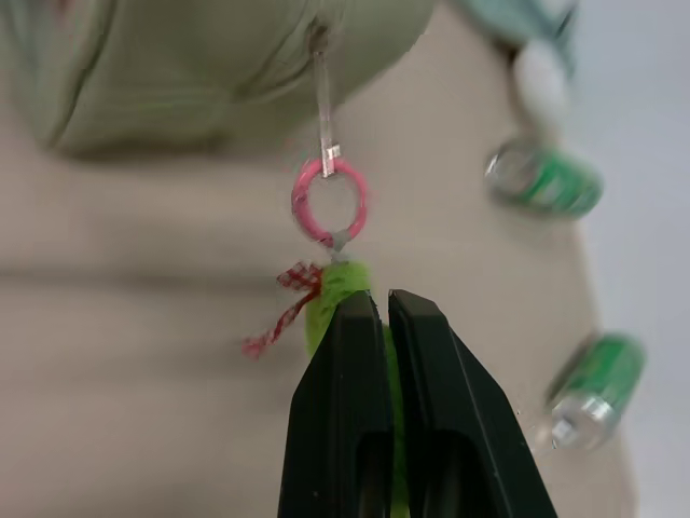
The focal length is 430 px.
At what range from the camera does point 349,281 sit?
105mm

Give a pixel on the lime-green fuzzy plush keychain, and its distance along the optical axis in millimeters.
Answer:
(337, 283), 107 millimeters

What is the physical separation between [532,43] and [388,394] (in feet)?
1.727

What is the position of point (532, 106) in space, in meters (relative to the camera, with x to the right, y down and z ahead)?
(0.208, -0.168, 0.456)

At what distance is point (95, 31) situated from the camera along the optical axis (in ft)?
0.350

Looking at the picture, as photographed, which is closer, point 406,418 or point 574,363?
point 406,418

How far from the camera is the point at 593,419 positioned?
36.8 centimetres

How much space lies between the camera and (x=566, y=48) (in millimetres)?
504

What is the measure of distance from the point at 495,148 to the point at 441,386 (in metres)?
0.415

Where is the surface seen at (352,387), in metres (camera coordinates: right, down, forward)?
(0.002, 0.019, 0.064)

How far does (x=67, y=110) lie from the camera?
0.445 ft

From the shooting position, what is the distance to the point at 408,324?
76 millimetres

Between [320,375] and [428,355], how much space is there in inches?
0.71

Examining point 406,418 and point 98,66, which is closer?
point 406,418

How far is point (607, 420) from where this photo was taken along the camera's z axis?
0.374 meters

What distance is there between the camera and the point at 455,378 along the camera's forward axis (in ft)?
0.217

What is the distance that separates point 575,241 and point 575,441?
0.244 metres

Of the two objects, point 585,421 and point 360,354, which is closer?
point 360,354
